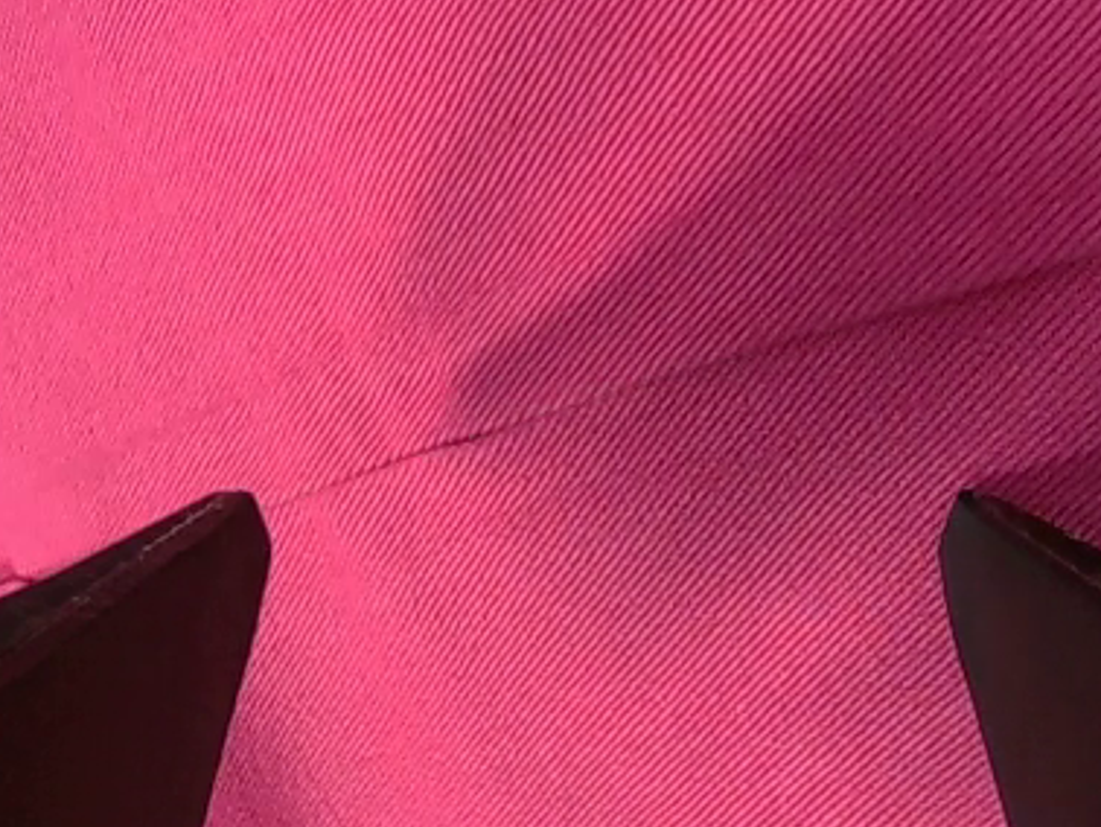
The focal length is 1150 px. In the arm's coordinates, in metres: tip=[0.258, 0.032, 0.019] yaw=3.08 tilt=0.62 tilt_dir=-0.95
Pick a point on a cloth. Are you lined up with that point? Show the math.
Cloth: at (598, 138)
Going straight down, the gripper lands at: (641, 472)
Offset right in the picture ≈ -0.006 m
Offset up in the picture ≈ 0.047 m
Picture right, in the arm's axes = (cos(yaw), sin(yaw)) = (cos(3.08), sin(3.08)) = (-0.998, 0.062)
Picture up, in the arm's axes = (-sin(yaw), cos(yaw)) = (-0.062, -0.998)
Move = offset right · picture right + offset up · picture up = -0.006 · (-0.998, 0.062) + 0.047 · (-0.062, -0.998) = (0.003, -0.047) m
Goal = tip + move = (0.258, 0.032) + (0.003, -0.047) = (0.261, -0.015) m
Distance to move = √(0.003² + (-0.047)²) = 0.047 m
Lined up (within 0.02 m)? 0.047 ≥ 0.02, so no
